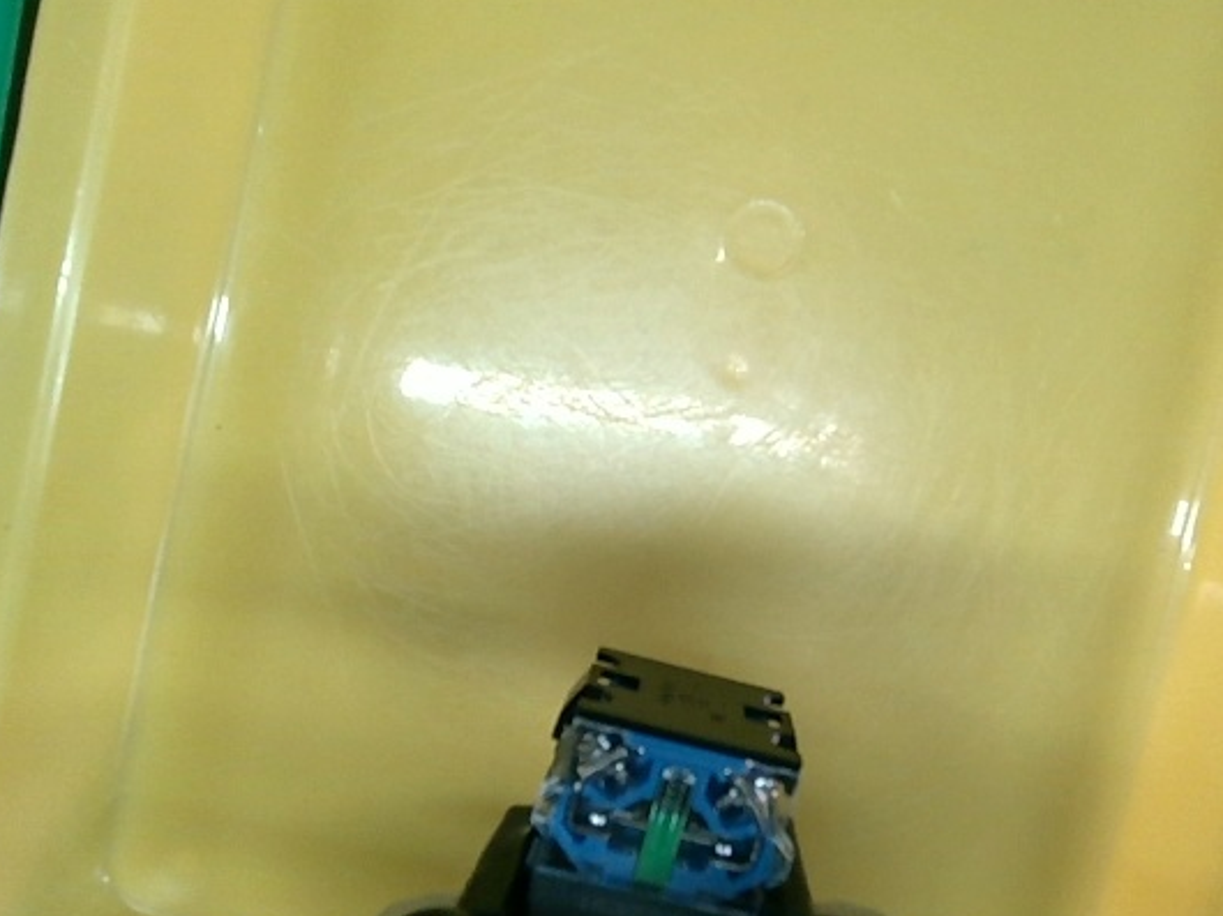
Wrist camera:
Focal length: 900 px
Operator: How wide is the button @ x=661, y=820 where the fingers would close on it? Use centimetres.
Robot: 3.6 centimetres
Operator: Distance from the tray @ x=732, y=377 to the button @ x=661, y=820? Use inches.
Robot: 3.8 inches
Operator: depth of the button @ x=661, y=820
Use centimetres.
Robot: 13.1 centimetres
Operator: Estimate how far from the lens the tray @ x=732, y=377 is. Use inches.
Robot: 7.5 inches
